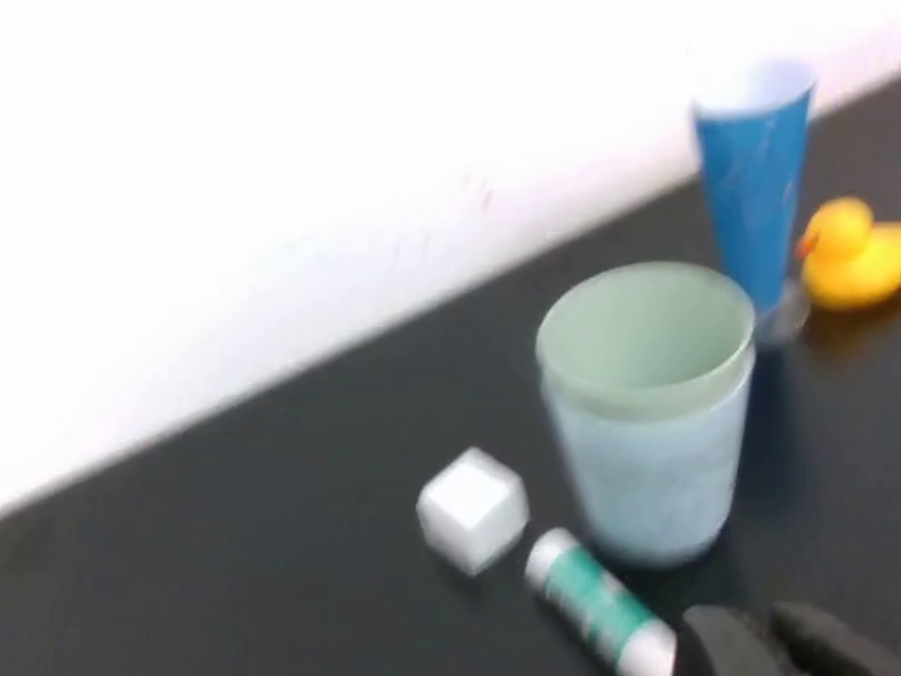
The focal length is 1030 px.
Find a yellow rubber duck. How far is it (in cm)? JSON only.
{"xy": [850, 256], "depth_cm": 54.2}
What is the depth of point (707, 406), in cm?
38.4
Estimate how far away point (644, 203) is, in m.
0.683
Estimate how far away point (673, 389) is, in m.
0.375
